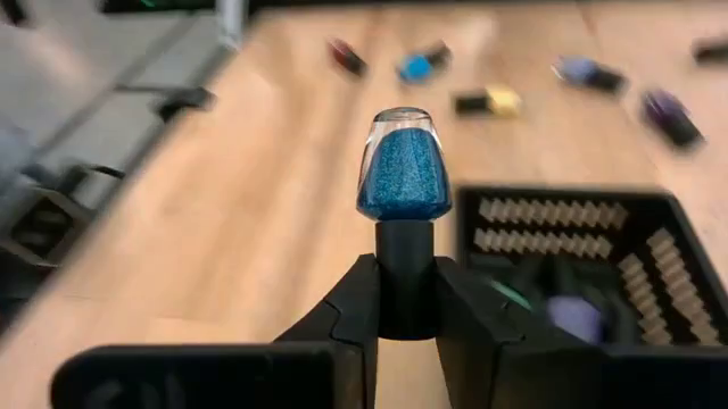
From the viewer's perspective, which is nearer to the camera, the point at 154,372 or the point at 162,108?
the point at 154,372

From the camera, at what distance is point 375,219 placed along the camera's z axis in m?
0.095

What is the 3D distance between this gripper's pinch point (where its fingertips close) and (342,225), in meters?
0.160

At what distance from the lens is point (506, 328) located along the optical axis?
63 millimetres

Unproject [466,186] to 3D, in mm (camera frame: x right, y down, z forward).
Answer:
(58, -12, 208)

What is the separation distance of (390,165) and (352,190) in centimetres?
19.7

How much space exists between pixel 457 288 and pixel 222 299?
0.196 m

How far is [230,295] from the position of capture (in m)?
0.237

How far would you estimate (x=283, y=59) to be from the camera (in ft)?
1.454

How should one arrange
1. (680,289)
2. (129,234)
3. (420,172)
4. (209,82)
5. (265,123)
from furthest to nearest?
(209,82)
(265,123)
(129,234)
(680,289)
(420,172)

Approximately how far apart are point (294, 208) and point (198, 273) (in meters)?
0.081

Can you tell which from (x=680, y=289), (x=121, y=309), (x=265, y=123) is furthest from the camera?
(x=265, y=123)

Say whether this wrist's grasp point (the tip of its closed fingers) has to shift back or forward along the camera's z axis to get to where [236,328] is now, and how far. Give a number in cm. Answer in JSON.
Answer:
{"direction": "forward", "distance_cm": 11.2}

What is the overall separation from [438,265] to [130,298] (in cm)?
23.4

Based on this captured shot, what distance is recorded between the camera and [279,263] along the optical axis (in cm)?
25.0

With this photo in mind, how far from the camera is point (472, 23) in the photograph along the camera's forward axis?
1.489 feet

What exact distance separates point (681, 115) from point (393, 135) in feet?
1.023

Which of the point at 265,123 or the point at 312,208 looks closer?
the point at 312,208

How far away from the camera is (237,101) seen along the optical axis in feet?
1.285

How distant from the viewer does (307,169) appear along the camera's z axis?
30.8 cm

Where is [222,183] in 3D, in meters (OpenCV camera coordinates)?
(-0.119, -0.020, 0.309)

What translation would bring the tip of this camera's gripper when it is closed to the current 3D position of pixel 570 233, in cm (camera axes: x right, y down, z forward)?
(10.9, -0.4, 10.2)

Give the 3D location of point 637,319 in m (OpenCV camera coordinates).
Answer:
(0.148, 0.061, 0.196)

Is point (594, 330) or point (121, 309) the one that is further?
point (121, 309)

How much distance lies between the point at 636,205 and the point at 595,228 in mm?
23

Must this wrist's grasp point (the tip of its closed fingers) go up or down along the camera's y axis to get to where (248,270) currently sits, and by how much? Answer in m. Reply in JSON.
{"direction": "down", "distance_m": 0.024}

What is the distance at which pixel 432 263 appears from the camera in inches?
3.78
